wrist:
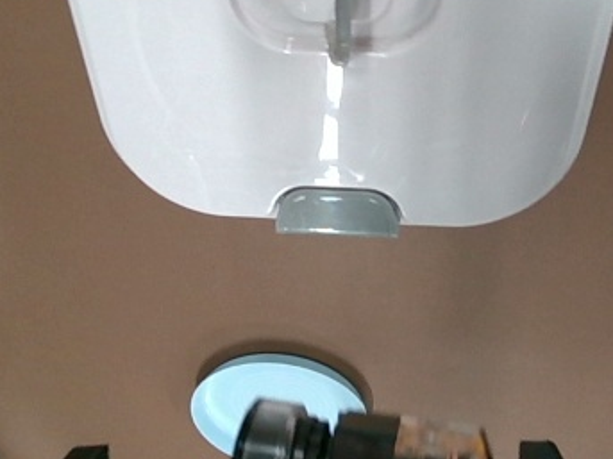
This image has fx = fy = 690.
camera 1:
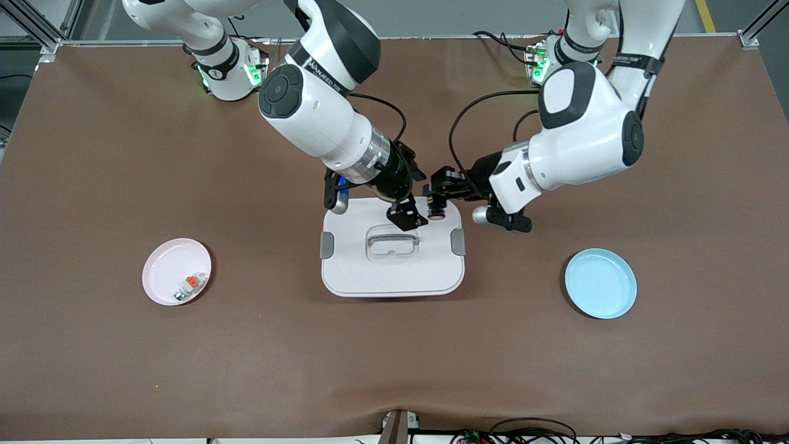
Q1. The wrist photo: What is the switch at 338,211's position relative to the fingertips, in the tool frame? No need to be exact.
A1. right: 0 cm / up: 3 cm / forward: 20 cm

